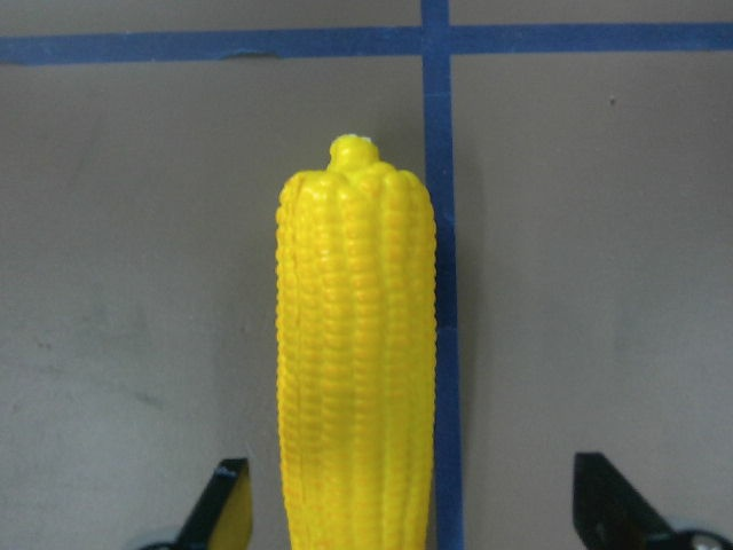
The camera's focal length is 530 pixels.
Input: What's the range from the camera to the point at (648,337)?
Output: 0.19 metres
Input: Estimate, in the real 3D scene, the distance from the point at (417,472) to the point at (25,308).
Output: 0.15 metres
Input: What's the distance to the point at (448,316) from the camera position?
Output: 0.19 metres
